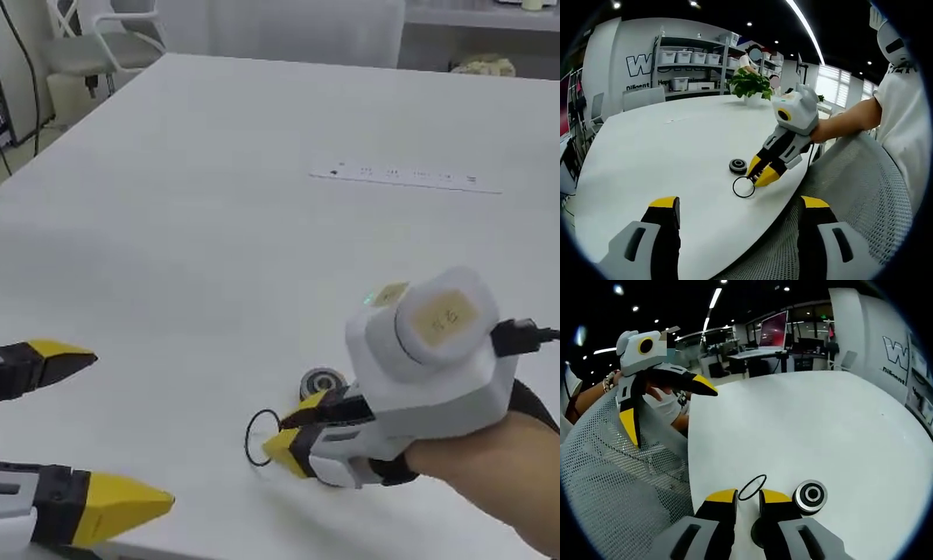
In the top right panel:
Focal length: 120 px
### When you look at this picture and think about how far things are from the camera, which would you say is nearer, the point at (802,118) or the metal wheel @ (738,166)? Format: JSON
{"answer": "point at (802,118)"}

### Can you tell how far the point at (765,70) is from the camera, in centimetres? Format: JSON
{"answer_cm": 350}

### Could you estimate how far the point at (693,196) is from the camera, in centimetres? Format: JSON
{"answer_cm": 21}

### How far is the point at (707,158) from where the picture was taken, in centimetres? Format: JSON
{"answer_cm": 32}

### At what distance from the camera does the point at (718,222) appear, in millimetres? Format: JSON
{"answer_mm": 173}

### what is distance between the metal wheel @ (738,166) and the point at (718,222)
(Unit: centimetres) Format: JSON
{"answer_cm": 14}

